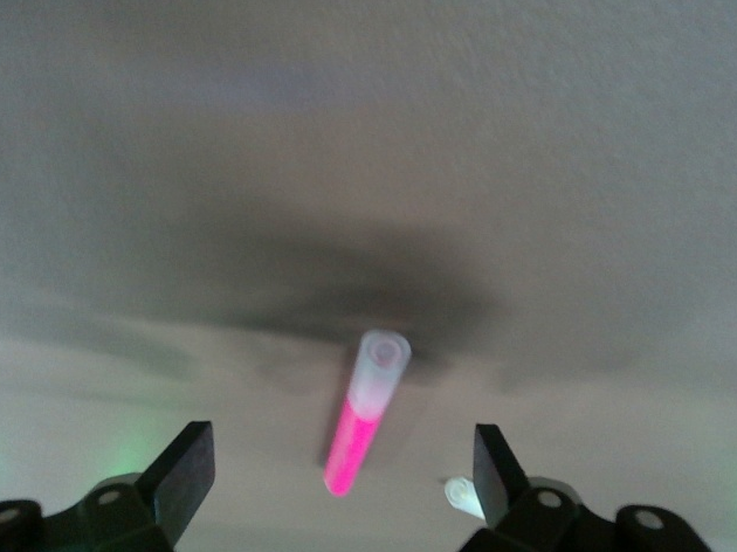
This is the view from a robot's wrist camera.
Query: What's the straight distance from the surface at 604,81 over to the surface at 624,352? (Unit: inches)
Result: Around 3.9 in
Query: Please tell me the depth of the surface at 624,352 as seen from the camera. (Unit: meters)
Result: Around 0.148 m
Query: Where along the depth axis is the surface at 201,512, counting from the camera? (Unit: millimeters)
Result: Around 326 mm
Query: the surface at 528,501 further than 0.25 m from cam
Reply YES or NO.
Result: NO
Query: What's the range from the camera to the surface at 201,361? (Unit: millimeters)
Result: Around 163 mm
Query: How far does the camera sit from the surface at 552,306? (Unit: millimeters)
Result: Around 132 mm
